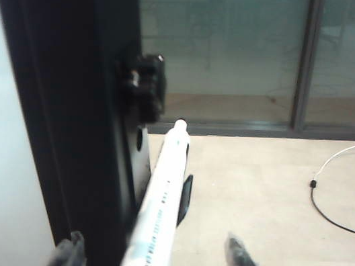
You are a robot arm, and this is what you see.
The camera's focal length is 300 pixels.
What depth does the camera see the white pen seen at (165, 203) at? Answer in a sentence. The z-distance from the camera to the white pen seen at (165, 203) is 0.118 m.
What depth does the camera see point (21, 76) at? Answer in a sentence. The z-distance from the camera to point (21, 76) is 0.094 m.
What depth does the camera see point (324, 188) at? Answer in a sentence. The z-distance from the camera to point (324, 188) is 1.422 m.
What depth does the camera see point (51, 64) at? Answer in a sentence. The z-distance from the camera to point (51, 64) is 0.085 m.
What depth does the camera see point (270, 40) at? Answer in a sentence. The z-distance from the camera to point (270, 40) is 1.615 m.
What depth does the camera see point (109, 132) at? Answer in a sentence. The z-distance from the camera to point (109, 132) is 0.095 m.
